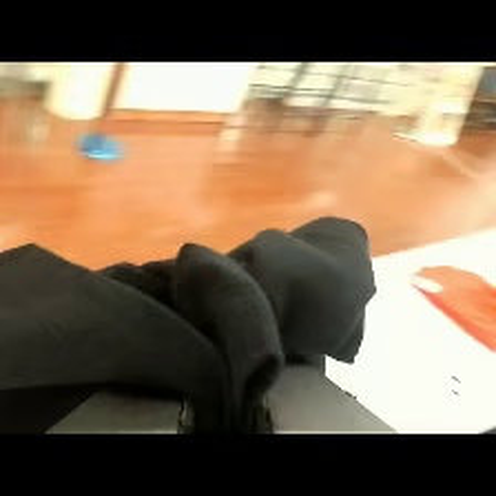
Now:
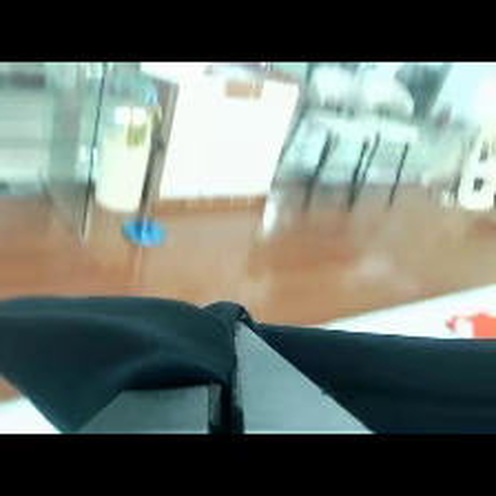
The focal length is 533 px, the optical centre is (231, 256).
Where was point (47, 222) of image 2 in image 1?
out of view
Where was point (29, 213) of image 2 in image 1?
out of view
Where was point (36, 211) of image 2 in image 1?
out of view
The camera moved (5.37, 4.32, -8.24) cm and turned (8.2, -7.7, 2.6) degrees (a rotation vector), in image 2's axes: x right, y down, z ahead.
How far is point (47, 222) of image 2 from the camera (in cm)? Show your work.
Match in image 1: out of view, so can't triangulate
Estimated depth ≈ 131.4 cm
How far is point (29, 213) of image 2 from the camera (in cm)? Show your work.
Match in image 1: out of view, so can't triangulate
Estimated depth ≈ 132.7 cm
